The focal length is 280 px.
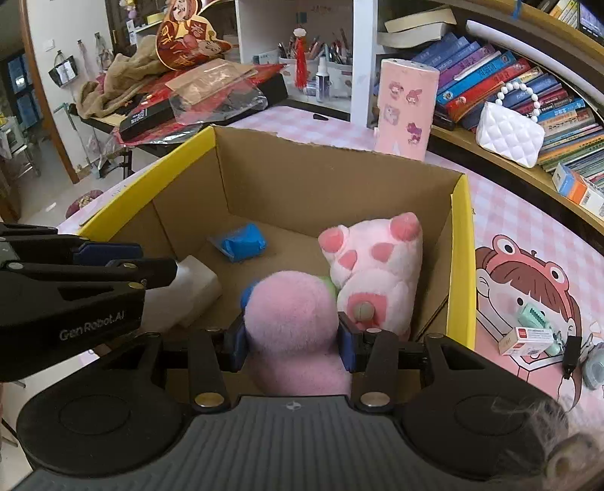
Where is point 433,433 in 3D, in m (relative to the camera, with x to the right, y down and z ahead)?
(0.028, 0.036, 0.042)

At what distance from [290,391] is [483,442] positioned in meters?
0.086

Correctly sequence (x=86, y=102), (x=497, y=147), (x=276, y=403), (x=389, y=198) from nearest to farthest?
(x=276, y=403)
(x=389, y=198)
(x=497, y=147)
(x=86, y=102)

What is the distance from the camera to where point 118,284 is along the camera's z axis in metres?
0.096

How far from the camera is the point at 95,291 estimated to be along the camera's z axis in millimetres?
85

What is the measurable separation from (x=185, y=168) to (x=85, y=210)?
10.95 inches

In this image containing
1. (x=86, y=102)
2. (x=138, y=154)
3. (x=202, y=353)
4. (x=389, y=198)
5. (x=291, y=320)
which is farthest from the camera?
(x=138, y=154)

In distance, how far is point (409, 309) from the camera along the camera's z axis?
184mm

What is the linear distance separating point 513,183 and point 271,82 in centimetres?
57.7

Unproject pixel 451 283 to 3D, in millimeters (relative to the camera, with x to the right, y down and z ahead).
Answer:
(91, 19, 141)

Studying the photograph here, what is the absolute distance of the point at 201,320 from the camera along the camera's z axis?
238mm

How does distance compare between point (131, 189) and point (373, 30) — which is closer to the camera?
point (131, 189)

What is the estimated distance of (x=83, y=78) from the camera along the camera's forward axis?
1.533 metres

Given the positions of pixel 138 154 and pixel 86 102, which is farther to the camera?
pixel 138 154

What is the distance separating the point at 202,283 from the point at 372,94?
1.563ft

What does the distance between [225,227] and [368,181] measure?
0.565ft

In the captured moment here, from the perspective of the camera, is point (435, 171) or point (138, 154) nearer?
point (435, 171)

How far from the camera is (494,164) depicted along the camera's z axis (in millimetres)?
402

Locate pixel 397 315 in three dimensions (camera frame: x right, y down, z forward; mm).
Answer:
(72, 44, 179)

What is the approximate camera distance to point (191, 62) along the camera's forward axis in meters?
0.709

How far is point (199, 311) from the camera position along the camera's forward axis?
0.234 meters

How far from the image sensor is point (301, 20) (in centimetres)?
70.1

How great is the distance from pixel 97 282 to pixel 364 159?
0.205 m
